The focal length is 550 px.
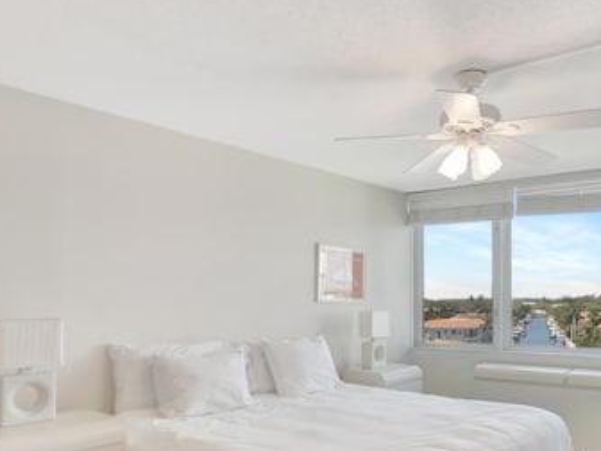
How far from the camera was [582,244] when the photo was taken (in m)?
4.76

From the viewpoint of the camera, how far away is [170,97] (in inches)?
128

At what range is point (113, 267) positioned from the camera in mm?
3507

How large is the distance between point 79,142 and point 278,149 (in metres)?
1.37

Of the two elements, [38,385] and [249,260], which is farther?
[249,260]

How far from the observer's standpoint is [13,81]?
313 centimetres

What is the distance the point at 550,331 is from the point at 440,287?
1.23m

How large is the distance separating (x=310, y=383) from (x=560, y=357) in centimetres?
244

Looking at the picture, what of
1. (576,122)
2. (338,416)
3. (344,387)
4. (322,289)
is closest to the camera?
(576,122)

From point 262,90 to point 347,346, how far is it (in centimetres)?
276

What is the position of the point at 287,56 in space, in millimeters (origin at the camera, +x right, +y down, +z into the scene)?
(-43, -746, 2608)

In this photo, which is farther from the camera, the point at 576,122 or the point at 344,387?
the point at 344,387

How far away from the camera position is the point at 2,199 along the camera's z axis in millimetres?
3127

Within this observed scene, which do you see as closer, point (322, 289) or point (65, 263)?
point (65, 263)

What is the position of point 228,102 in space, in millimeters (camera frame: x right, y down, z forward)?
(-383, -670, 3271)

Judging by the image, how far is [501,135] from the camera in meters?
2.78

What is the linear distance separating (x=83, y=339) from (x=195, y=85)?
157 centimetres

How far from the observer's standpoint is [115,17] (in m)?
2.35

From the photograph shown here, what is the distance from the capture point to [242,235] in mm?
4248

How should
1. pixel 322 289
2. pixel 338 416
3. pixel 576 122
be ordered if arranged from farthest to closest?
pixel 322 289
pixel 338 416
pixel 576 122

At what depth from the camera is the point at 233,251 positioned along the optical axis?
418cm

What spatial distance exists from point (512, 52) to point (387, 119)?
3.59 ft

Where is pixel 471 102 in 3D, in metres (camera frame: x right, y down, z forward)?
(0.76, -0.54, 2.44)
